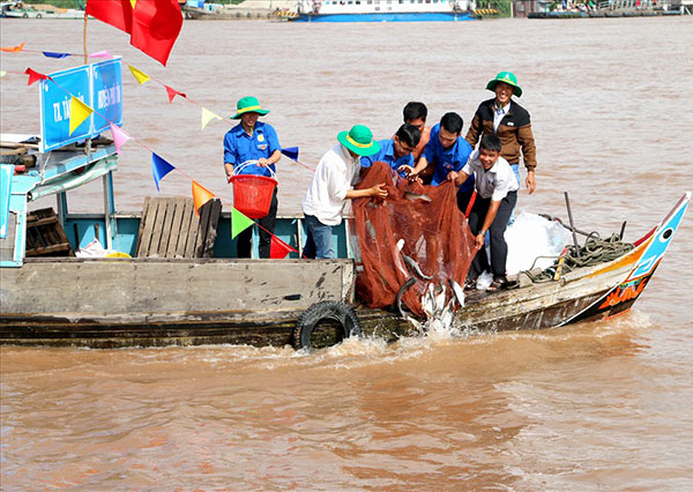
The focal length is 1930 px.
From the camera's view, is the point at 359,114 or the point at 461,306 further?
the point at 359,114

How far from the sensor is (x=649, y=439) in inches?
561

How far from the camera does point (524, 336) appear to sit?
17.9 meters

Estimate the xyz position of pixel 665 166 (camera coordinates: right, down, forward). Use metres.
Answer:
(6.16, -1.53, 37.22)

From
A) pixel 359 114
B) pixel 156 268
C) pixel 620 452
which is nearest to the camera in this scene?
pixel 620 452

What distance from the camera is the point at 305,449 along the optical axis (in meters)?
13.7

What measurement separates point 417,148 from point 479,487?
17.0 ft

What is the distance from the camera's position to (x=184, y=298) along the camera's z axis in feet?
54.1

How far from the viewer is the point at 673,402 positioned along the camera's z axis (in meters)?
15.8

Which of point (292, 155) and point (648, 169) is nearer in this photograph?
point (292, 155)

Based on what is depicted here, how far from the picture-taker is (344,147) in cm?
1611

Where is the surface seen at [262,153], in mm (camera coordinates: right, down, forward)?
(-777, -863, 17906)

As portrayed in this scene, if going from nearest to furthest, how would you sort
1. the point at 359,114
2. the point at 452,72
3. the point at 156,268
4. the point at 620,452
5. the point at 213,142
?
1. the point at 620,452
2. the point at 156,268
3. the point at 213,142
4. the point at 359,114
5. the point at 452,72

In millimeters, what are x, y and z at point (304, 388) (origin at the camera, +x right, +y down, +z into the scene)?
(-346, 1172, 15852)

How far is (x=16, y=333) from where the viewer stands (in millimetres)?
16641

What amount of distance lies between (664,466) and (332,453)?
2319 millimetres

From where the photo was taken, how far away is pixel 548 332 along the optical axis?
18141 millimetres

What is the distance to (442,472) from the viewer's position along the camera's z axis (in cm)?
1302

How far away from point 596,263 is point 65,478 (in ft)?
21.8

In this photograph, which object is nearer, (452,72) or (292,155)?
(292,155)

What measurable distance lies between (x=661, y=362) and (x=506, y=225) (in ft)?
6.74

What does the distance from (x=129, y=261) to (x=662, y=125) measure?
32.0 m

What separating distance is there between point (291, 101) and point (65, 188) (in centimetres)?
4047
